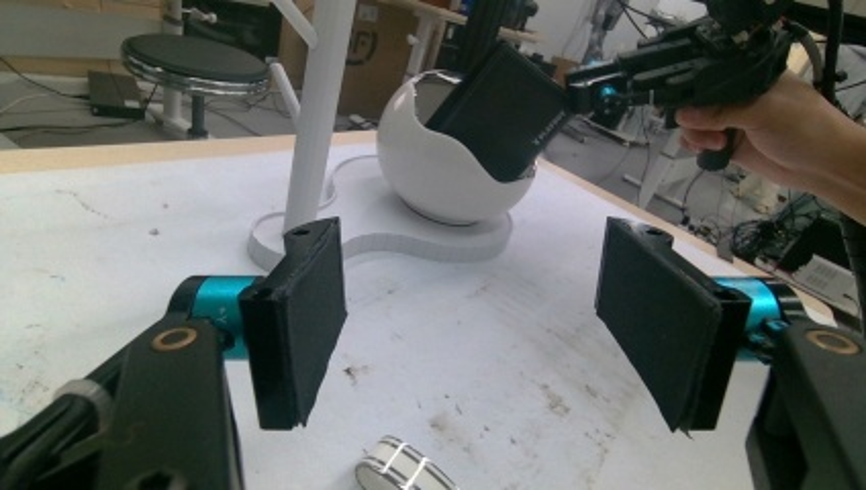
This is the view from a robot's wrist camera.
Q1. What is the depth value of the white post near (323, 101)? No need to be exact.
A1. 0.25 meters

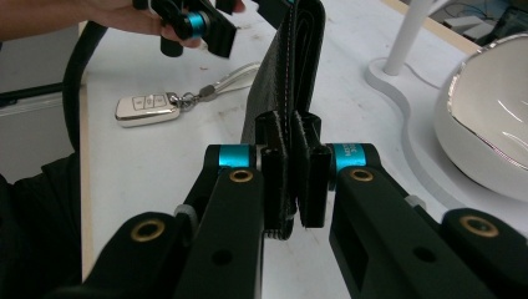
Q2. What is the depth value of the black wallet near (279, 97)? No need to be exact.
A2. 0.11 meters

